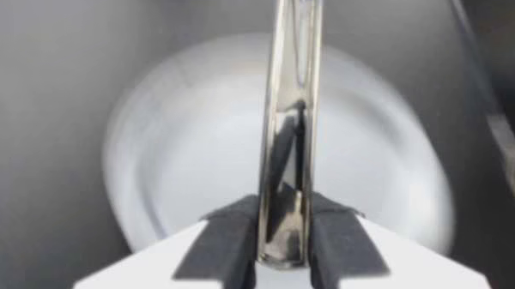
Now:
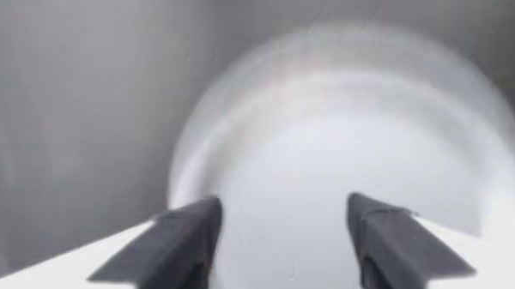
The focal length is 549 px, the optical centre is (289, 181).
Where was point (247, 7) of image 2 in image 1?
out of view
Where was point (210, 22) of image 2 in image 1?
out of view
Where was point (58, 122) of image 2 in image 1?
out of view
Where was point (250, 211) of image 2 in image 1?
[179, 108]
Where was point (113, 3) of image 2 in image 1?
out of view
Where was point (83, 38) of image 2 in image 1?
out of view
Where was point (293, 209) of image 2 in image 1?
[220, 112]
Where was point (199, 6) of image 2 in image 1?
out of view
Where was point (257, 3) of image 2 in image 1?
out of view
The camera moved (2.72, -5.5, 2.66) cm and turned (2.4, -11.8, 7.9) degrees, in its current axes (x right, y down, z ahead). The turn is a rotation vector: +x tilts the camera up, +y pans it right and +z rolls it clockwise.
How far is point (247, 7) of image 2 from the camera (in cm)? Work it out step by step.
Same point in image 1: out of view, so can't triangulate
Depth ≈ 49.5 cm
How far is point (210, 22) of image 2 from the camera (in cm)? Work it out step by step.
Same point in image 1: out of view, so can't triangulate
Depth ≈ 49.1 cm
